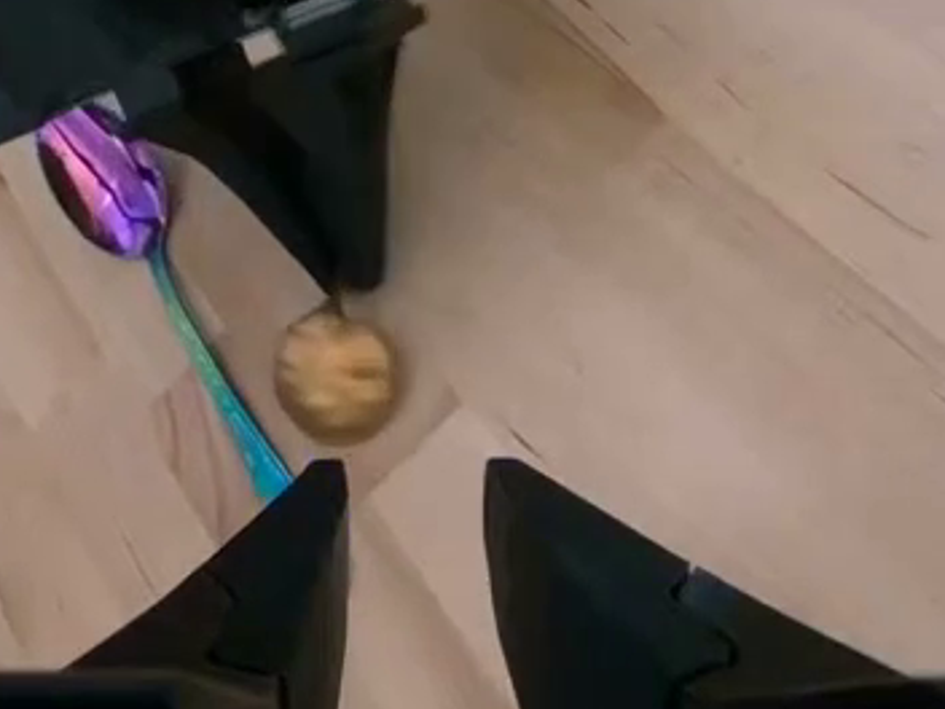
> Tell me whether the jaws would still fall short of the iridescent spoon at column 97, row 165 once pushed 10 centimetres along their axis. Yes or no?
yes
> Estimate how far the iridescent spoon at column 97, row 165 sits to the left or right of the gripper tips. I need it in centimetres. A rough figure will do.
left by 10 centimetres
